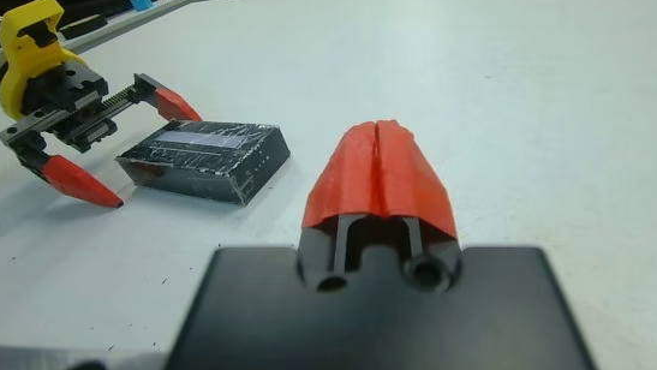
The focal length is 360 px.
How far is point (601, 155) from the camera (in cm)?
19.2
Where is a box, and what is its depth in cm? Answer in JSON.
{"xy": [220, 161], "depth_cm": 23.1}
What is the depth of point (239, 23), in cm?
63.3
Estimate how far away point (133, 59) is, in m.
0.59
